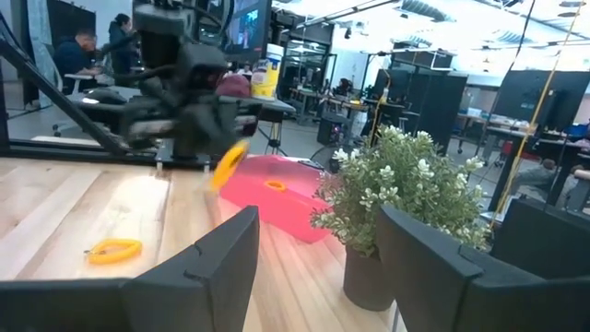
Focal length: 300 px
greater camera distance (the plant located at (x=401, y=199), point (x=525, y=175)):
Point (x=525, y=175)
farther one between point (x=75, y=59) and point (x=221, y=106):
Point (x=75, y=59)
range to point (x=118, y=151):
672 mm
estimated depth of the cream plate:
Not in this picture
